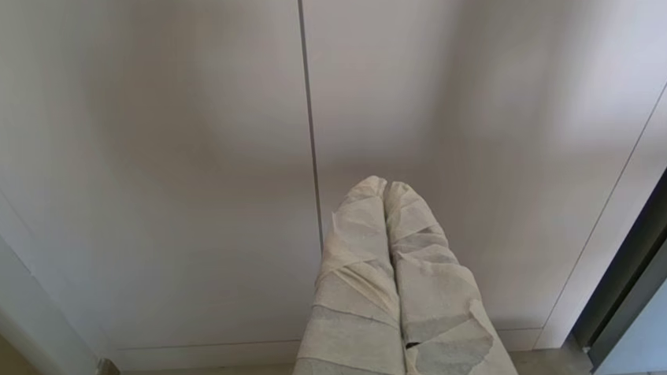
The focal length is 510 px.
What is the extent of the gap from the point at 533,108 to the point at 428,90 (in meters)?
0.14

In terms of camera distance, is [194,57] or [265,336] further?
[265,336]

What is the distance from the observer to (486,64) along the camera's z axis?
63.0 cm

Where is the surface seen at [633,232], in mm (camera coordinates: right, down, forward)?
(530, 80, 910)

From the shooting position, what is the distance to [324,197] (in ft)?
2.52

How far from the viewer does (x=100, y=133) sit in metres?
0.66

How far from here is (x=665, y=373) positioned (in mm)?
1101

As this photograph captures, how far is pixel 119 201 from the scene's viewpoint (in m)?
0.74

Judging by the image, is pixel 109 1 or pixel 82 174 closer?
pixel 109 1

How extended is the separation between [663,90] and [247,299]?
0.72 metres

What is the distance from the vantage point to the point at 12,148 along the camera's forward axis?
663 mm

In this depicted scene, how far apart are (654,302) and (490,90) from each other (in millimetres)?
525

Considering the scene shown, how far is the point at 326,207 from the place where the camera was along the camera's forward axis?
77.2 centimetres

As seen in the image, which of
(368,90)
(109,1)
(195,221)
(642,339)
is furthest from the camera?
(642,339)

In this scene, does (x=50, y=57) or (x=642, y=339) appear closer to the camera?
(x=50, y=57)

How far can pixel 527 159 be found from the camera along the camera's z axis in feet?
2.43

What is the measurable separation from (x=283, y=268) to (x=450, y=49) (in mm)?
457

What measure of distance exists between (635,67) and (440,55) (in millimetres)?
248

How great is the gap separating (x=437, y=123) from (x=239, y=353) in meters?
0.68

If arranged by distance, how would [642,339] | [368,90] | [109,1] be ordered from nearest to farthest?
1. [109,1]
2. [368,90]
3. [642,339]

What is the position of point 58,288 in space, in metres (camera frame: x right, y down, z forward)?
(-0.468, 0.172, 0.869)

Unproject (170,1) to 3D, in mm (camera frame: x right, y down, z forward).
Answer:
(-170, -191, 551)

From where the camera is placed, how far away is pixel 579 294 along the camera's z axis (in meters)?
1.00
